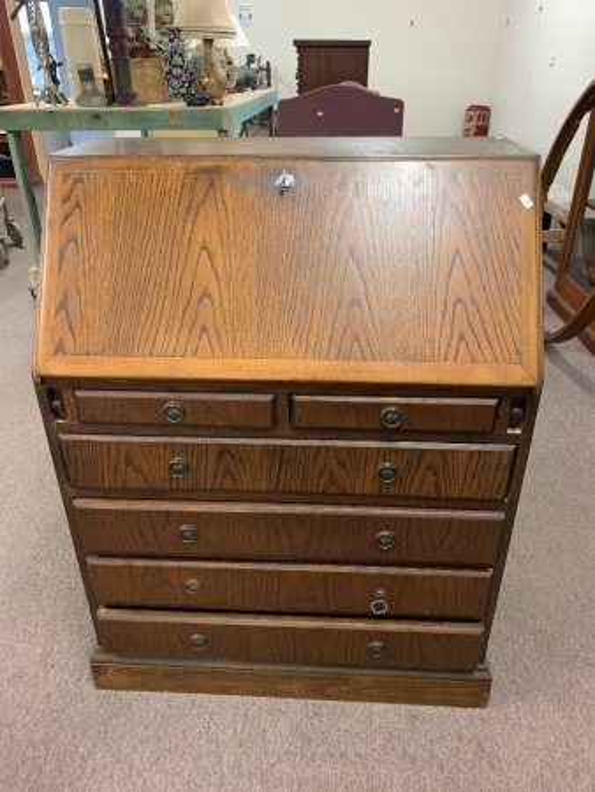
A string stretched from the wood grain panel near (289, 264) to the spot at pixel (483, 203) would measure 0.33 meters.
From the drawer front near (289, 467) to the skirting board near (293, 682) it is 0.51 meters.
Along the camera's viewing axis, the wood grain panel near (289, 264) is 1.44 meters out.
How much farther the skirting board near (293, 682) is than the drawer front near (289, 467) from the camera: 0.26 meters.
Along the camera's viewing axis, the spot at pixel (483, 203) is 1.43 meters out.
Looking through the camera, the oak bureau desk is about 1.43 meters away.
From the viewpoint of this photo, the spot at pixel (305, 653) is 1.70 meters away.
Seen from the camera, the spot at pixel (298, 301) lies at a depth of 1.43 meters.
